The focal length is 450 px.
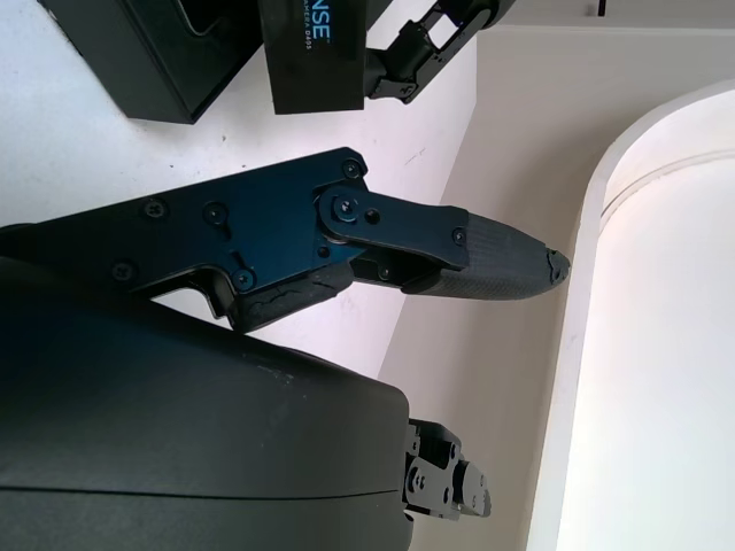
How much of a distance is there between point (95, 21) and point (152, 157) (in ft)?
0.258

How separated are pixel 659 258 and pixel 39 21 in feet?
3.106

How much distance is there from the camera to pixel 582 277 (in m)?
0.722

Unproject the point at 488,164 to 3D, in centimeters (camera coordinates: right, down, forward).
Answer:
(24.0, -24.0, 97.2)

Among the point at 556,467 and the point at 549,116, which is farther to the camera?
the point at 549,116

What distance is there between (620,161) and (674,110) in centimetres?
17.7

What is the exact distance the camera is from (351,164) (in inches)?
3.80

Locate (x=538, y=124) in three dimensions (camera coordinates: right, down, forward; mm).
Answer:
(368, -347, 1029)

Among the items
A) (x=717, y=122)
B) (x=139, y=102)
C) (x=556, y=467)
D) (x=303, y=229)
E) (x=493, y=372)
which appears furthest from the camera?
(x=717, y=122)

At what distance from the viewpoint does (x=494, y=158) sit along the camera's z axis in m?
0.979

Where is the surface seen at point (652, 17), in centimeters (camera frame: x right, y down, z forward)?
(75.2, -70.6, 122.1)

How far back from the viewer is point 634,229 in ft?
2.903

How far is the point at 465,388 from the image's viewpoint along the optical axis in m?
0.720

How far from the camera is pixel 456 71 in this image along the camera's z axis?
2.639ft

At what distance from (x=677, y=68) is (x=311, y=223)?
1.361 meters

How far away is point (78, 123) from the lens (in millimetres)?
191

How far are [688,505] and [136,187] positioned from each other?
785 mm

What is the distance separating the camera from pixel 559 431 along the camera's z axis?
0.599 metres

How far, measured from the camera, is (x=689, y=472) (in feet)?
2.146

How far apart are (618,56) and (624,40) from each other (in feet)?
0.242

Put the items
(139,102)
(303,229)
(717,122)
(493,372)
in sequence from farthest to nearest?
(717,122) > (493,372) > (139,102) > (303,229)

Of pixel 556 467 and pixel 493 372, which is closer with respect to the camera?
pixel 556 467

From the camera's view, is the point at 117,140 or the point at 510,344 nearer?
the point at 117,140
